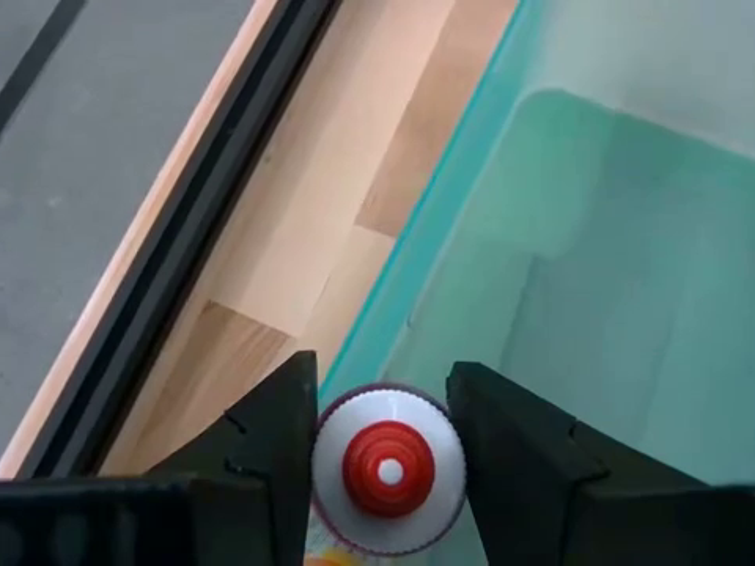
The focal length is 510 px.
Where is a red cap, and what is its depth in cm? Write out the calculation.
Position in the image: (389, 466)
Opposite edges: (388, 420), (388, 516)
Apparent size = 516 - 420 = 96 px
Real size ~ 1.5 cm
Depth = focal length * real size / apparent size = 510 * 1.5 / 96 = 8.0 cm
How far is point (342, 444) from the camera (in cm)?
8.6
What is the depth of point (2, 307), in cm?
117.6
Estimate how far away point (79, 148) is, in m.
1.261
